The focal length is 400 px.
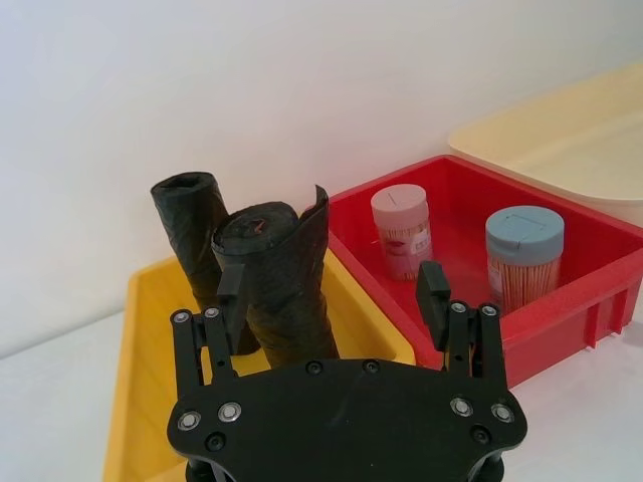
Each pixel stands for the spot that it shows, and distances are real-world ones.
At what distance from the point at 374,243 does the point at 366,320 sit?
0.209 m

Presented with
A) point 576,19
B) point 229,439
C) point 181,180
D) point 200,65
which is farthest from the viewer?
point 576,19

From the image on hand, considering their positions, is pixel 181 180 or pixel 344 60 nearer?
pixel 181 180

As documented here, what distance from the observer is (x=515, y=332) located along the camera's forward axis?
229 mm

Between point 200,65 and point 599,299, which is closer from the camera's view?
point 599,299

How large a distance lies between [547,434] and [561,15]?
0.514 metres

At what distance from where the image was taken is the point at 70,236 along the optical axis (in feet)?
1.283

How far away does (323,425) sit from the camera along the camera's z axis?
0.103 meters

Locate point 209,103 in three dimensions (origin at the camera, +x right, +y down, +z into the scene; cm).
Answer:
(-11.2, -14.0, 39.7)

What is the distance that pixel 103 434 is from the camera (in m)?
0.320

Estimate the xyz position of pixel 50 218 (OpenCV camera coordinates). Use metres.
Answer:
(-0.260, -0.023, 0.377)

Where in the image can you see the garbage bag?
(279, 284)

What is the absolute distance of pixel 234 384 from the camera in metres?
0.114

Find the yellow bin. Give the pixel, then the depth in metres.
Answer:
(136,382), 0.278 metres

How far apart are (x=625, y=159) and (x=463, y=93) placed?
23.1 centimetres

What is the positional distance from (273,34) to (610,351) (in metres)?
0.405

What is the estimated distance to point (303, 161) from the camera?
465 millimetres

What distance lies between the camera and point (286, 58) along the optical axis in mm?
411

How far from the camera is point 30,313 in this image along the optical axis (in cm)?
41.1
